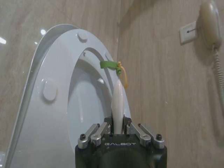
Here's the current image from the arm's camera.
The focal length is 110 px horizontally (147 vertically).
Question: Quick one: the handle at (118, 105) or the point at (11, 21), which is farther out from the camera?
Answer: point at (11, 21)

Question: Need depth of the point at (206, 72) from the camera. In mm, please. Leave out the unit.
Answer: 600

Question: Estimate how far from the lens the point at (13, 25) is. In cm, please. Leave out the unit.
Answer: 55

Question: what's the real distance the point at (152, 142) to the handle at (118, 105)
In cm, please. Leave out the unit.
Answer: 7

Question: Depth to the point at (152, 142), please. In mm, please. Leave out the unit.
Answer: 132

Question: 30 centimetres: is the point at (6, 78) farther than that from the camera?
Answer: Yep

